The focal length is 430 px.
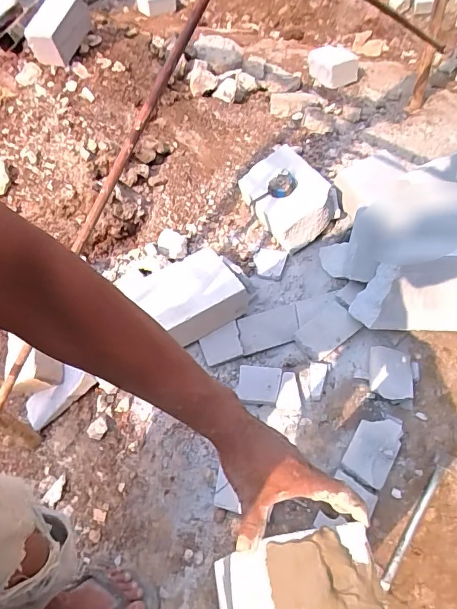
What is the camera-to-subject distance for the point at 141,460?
42.28 inches

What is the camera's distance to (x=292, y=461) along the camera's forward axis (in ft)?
1.341

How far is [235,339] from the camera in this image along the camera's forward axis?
1.233 metres

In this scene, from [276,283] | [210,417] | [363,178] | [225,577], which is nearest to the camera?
[210,417]

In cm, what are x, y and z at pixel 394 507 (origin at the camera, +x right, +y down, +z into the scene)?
(38.0, 46.3, 99.2)

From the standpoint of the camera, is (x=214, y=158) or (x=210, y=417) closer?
(x=210, y=417)

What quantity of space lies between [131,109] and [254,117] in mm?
553

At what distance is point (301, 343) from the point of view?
1.222 metres

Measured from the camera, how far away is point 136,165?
1449 millimetres

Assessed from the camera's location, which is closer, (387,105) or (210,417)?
(210,417)

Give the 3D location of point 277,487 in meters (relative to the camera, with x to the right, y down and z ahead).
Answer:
(0.046, 0.172, 0.406)

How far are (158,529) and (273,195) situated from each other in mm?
978

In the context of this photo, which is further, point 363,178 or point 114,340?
point 363,178

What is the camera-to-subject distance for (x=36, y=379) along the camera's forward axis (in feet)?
3.679

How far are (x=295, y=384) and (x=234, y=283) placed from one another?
318 mm

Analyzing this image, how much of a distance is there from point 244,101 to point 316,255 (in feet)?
2.903

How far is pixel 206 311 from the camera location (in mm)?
1145

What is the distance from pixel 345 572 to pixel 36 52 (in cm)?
168.6

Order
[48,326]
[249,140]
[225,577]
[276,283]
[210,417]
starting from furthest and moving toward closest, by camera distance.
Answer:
[249,140] > [276,283] > [225,577] > [210,417] > [48,326]

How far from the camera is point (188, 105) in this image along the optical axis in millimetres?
1672

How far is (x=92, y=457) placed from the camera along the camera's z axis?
3.617ft

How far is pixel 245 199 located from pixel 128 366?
3.898 ft

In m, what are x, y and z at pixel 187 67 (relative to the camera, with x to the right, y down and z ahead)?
(-0.182, -1.051, 1.903)
